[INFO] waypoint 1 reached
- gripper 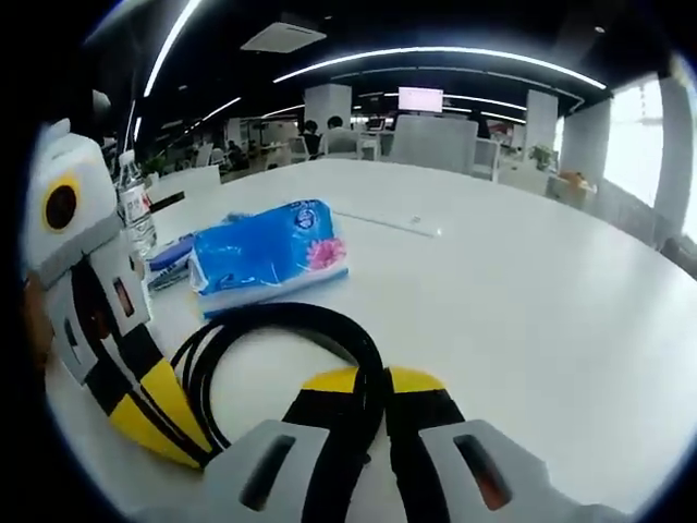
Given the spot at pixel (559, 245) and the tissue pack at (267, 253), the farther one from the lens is the spot at pixel (559, 245).
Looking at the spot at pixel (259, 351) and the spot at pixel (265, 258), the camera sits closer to the spot at pixel (259, 351).
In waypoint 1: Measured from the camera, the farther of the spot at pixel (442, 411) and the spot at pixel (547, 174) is the spot at pixel (547, 174).
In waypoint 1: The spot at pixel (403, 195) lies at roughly 45.7 centimetres from the camera.
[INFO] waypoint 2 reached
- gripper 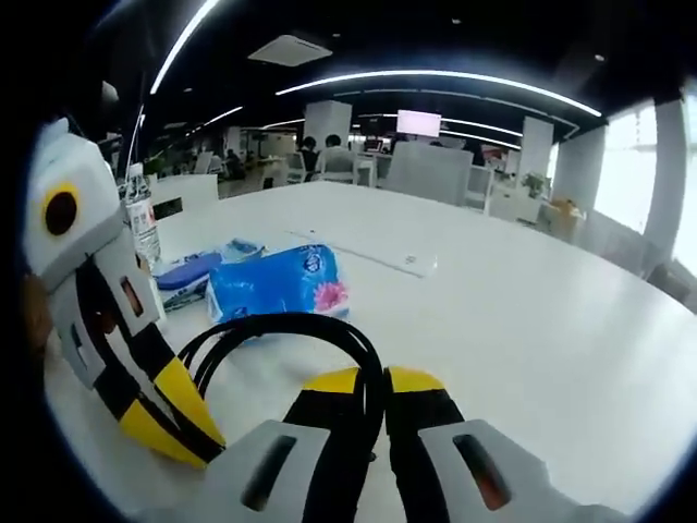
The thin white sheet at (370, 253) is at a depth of 37.9 centimetres.
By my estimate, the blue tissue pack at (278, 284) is 20.3 centimetres from the camera.
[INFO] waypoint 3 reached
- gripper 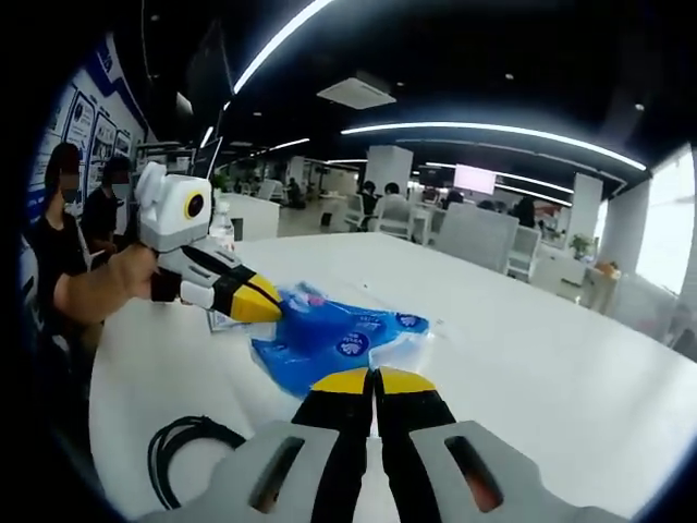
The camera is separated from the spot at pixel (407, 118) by 377.0 centimetres.
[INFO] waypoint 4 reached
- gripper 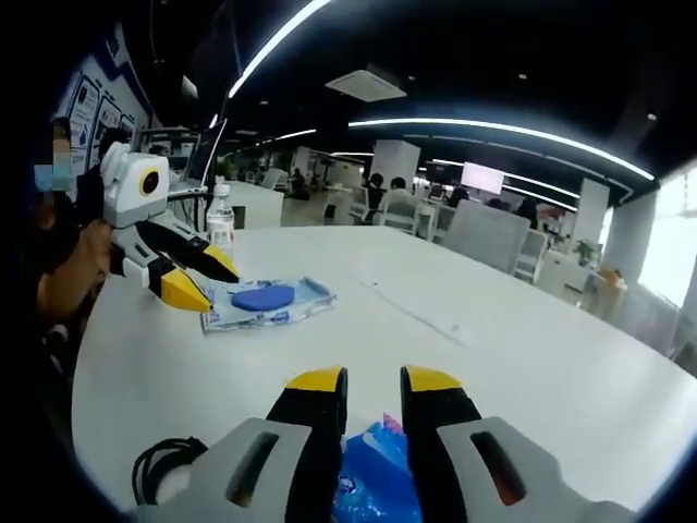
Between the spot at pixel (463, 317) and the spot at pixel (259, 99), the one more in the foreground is the spot at pixel (463, 317).
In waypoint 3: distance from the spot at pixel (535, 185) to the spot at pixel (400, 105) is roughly 334.6 centimetres
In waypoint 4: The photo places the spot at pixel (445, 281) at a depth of 60.5 centimetres.
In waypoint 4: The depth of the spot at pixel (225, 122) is 53.5 centimetres.
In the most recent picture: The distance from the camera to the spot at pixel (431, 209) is 327.6 centimetres.
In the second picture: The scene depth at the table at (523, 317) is 25.3 centimetres.
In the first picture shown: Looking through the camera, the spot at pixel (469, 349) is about 14.6 centimetres away.
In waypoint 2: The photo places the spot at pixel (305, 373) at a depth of 17.0 centimetres.
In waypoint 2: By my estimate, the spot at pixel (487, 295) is 29.5 centimetres from the camera.
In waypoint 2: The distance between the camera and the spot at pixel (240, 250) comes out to 30.9 centimetres.
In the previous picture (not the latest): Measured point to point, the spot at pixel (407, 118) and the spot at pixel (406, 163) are 134.4 centimetres apart.
